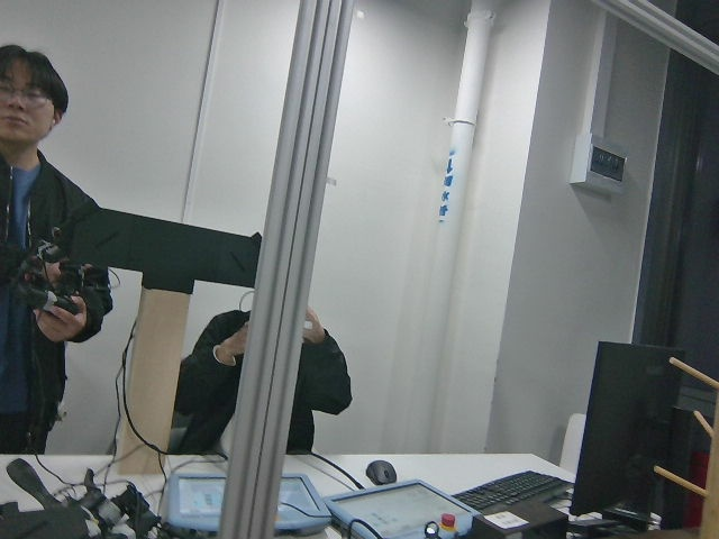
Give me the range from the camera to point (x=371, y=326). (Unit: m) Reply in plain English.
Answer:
That's 2.98 metres.
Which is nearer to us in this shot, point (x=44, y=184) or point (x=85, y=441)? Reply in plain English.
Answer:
Point (x=44, y=184), it seems.
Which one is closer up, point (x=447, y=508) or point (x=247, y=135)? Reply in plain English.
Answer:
It looks like point (x=447, y=508) is nearer.
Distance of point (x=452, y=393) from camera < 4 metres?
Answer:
Yes
